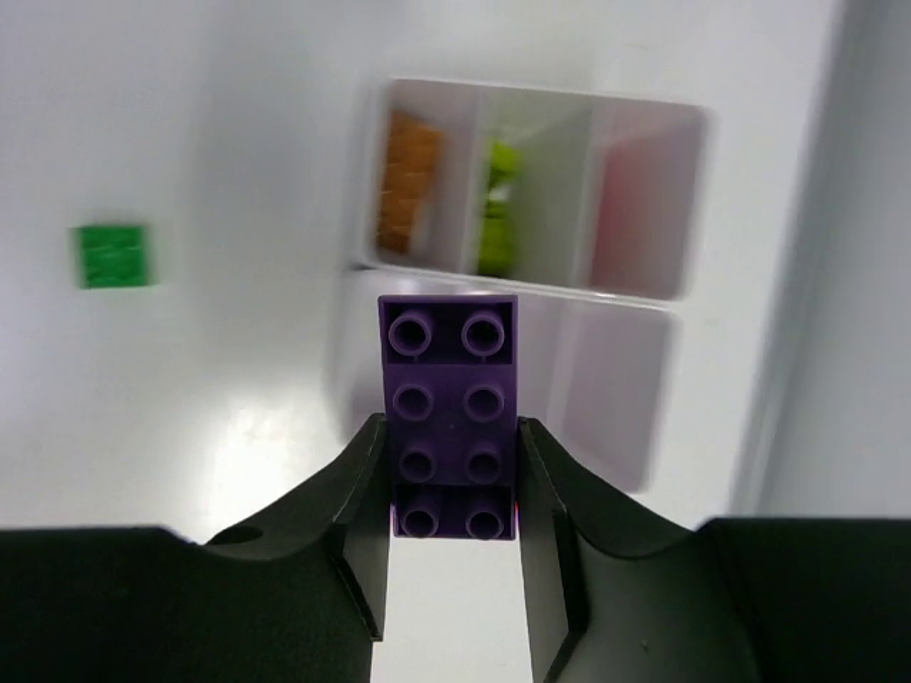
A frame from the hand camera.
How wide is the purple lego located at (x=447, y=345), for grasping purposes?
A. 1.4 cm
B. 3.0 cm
B

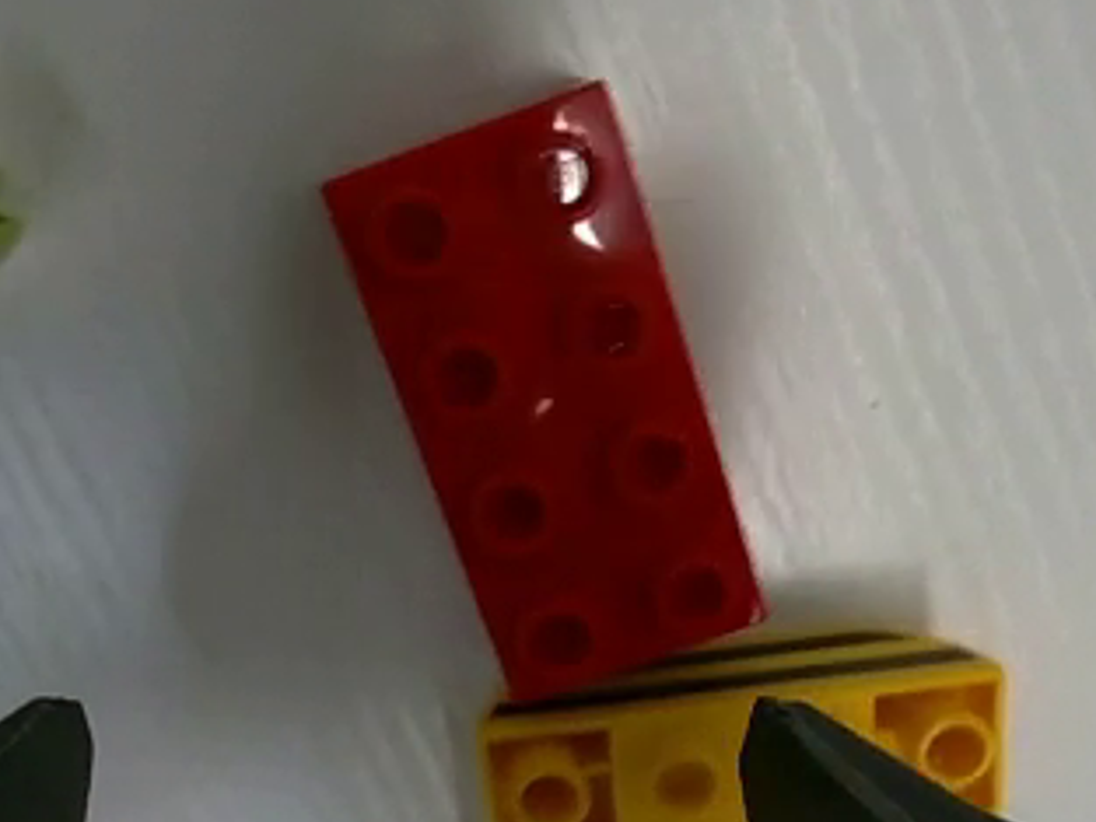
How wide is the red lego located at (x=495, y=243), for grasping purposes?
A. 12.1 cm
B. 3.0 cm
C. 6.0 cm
B

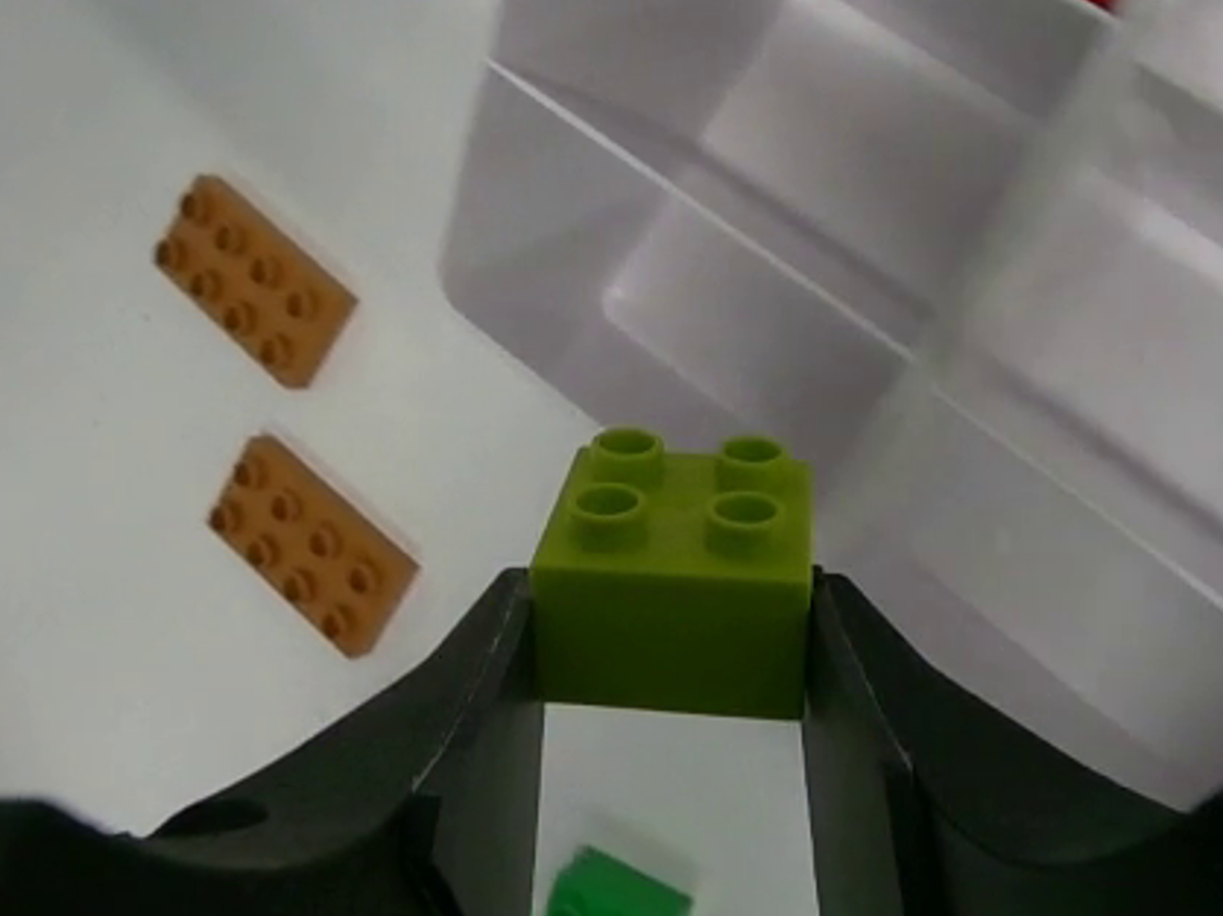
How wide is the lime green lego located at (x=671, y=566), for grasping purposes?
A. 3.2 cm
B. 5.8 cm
A

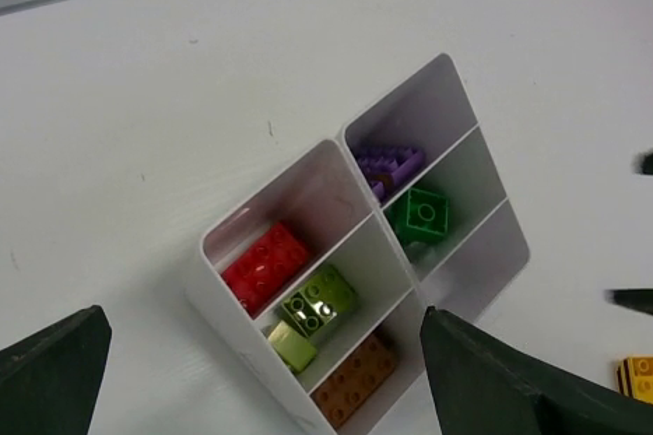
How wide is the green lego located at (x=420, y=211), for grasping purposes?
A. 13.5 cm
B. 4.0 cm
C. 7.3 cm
B

